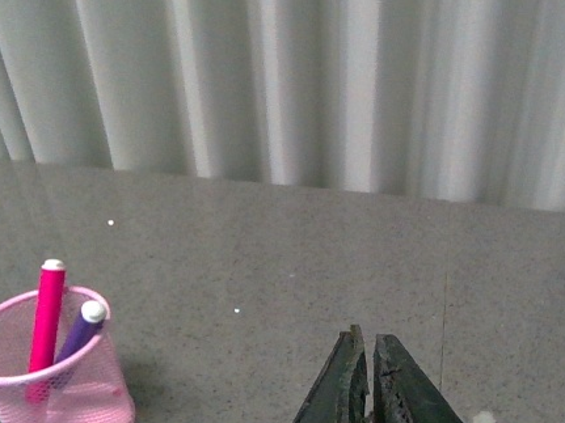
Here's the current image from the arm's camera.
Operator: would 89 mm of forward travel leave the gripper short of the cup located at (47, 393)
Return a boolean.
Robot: True
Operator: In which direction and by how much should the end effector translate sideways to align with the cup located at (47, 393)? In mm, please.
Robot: 174 left
